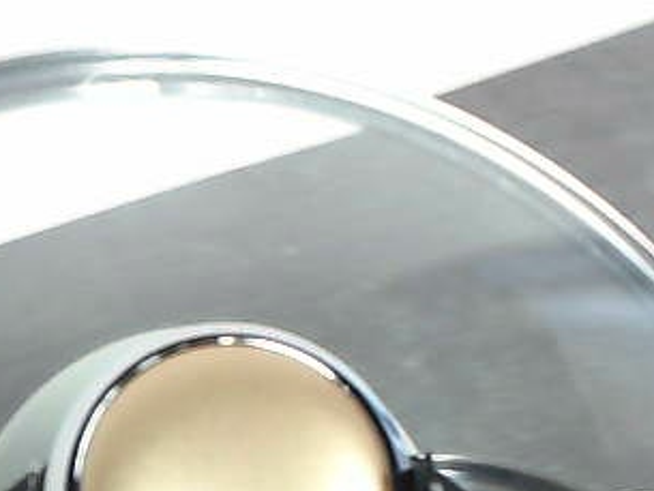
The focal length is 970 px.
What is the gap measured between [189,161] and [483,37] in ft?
1.014

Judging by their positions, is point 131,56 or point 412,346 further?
point 412,346

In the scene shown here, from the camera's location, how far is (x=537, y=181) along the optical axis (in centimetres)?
22.9

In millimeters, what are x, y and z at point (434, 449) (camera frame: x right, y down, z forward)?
(68, 129, 620)

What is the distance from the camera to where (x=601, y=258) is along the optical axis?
226mm

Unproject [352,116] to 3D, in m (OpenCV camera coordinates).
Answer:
(0.006, -0.033, 0.251)

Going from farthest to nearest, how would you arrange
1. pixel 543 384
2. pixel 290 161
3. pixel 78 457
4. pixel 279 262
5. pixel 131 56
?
1. pixel 290 161
2. pixel 279 262
3. pixel 543 384
4. pixel 131 56
5. pixel 78 457

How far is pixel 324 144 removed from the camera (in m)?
0.907

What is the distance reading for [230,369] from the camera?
114 millimetres

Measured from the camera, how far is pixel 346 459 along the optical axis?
0.360ft

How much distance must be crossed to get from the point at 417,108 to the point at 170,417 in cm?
14.0

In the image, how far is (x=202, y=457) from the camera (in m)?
0.107

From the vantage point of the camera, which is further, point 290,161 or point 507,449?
point 290,161

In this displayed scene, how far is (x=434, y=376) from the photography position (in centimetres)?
67.1

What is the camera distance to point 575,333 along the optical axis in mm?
702

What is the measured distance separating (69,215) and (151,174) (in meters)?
0.079

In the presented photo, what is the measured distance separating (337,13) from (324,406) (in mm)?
772

